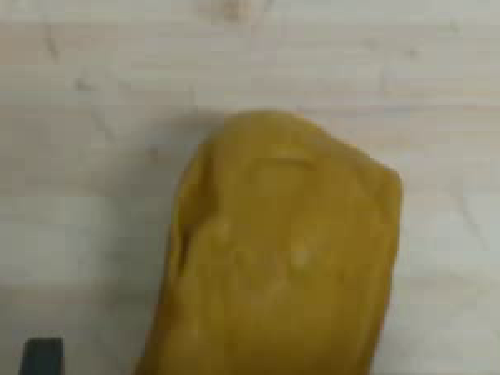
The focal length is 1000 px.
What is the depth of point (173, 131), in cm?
27.3
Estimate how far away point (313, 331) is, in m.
0.21
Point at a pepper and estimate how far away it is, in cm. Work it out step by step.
Position in the image: (278, 317)
Edges: (162, 287), (378, 341)
Apparent span = sqrt((378 - 162)**2 + (341 - 287)**2) = 223 px
Real span ~ 4.9 cm
Distance = focal length * real span / apparent span = 1000 * 4.9 / 223 = 22.0 cm
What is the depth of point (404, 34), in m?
0.28
